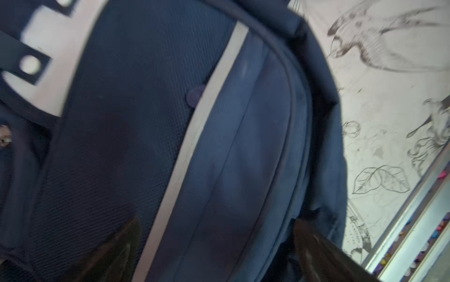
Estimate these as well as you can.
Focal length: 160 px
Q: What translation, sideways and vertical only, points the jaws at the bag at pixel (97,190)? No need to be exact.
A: 86 millimeters left, then 3 millimeters up
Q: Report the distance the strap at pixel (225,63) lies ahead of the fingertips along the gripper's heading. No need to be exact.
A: 47 millimeters
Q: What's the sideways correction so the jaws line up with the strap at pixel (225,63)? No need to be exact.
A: 7 millimeters right
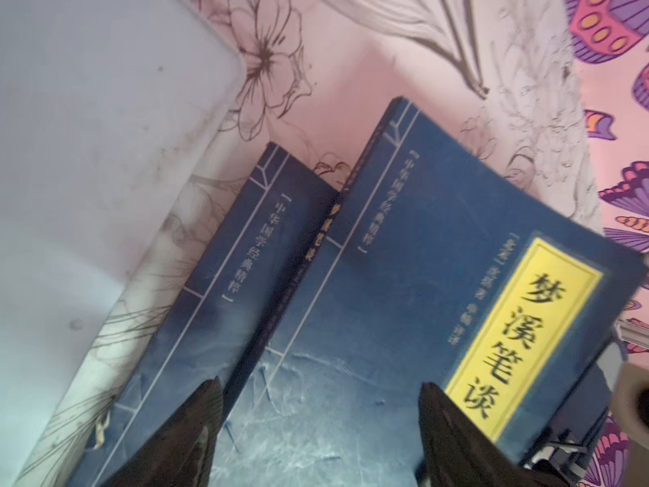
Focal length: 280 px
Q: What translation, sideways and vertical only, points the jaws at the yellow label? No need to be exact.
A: 116 millimeters right, then 9 millimeters up
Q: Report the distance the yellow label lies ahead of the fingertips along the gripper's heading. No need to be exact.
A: 49 millimeters
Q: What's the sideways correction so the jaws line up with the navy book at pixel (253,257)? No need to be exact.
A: 25 millimeters left
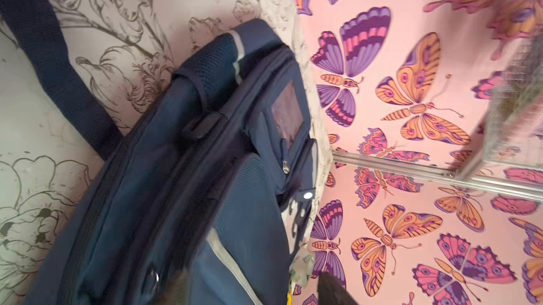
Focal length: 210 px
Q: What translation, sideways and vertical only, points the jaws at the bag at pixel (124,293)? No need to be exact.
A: 85 millimeters left, then 48 millimeters down
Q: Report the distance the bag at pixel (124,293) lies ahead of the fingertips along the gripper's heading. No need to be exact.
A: 29 millimeters
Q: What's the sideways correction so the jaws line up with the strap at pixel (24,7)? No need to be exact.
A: 135 millimeters left
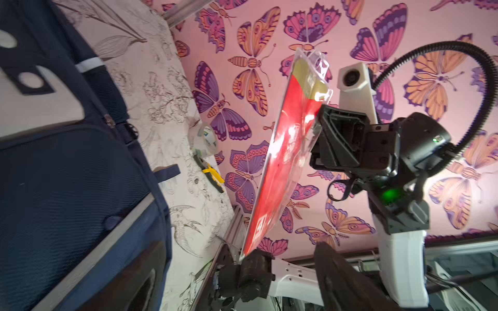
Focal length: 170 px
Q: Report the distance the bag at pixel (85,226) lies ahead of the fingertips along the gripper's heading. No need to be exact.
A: 49 millimeters
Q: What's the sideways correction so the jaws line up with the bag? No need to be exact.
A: 133 millimeters left
